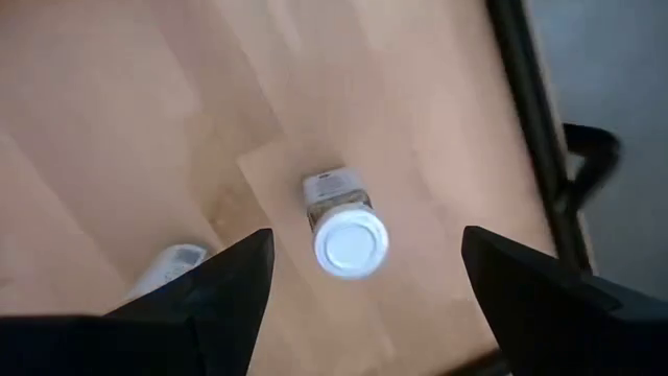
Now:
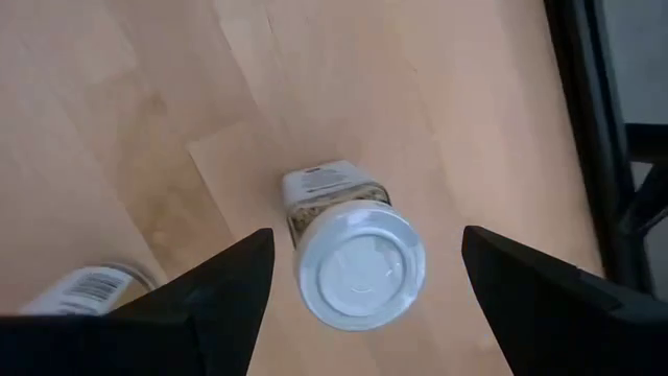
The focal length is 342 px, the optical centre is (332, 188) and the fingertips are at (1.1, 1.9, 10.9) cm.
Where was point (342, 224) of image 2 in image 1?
[338, 219]
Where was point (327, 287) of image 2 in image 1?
[331, 254]
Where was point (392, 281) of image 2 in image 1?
[369, 250]
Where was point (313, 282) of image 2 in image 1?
[323, 252]
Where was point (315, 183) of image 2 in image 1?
[324, 188]
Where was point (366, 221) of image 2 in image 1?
[352, 218]
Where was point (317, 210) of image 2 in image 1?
[324, 209]
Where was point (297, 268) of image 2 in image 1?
[313, 245]
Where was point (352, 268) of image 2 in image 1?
[345, 244]
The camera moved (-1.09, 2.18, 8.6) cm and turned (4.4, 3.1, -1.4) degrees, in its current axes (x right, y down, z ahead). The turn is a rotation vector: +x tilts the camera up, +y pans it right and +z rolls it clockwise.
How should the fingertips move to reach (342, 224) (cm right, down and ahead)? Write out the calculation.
Match in image 1: (338, 219)
Lens distortion: small
With the camera's turn undone = (338, 219) rotated by (-4.4, -3.1, 1.4) degrees = (318, 246)
Disparity in x = 318 - 342 = -24 px
Pixels from centre = 318 - 332 = -14 px
Depth = (focal length * move right - pixels from centre * move ahead) / disparity = (342 * (-1.09) - (-14) * 8.6) / (-24) = (-372.78 - (-120.4)) / (-24) = -252.38 / (-24) = 10.5 cm
Right of the camera = (x - centre x) * depth / focal length = (342 - 332) * 10.5 / 342 = 0.3 cm
Down from the camera = (y - centre y) * depth / focal length = (224 - 188) * 10.5 / 342 = 1.1 cm
Offset = (right, down, depth) - fingertips = (0.3, 1.1, 10.5) - (1.1, 1.9, 10.9) = (-0.8, -0.8, -0.4) cm
Between the fingers? yes
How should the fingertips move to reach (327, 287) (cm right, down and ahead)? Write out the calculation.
Match in image 1: (331, 254)
Lens distortion: small
With the camera's turn undone = (331, 254) rotated by (-4.4, -3.1, 1.4) degrees = (310, 282)
Disparity in x = 310 - 327 = -17 px
Pixels from centre = 310 - 332 = -22 px
Depth = (focal length * move right - pixels from centre * move ahead) / disparity = (342 * (-1.09) - (-22) * 8.6) / (-17) = (-372.78 - (-189.2)) / (-17) = -183.58 / (-17) = 10.8 cm
Right of the camera = (x - centre x) * depth / focal length = (327 - 332) * 10.8 / 342 = -0.2 cm
Down from the camera = (y - centre y) * depth / focal length = (287 - 188) * 10.8 / 342 = 3.1 cm
Offset = (right, down, depth) - fingertips = (-0.2, 3.1, 10.8) - (1.1, 1.9, 10.9) = (-1.3, 1.2, -0.1) cm
Between the fingers? maybe
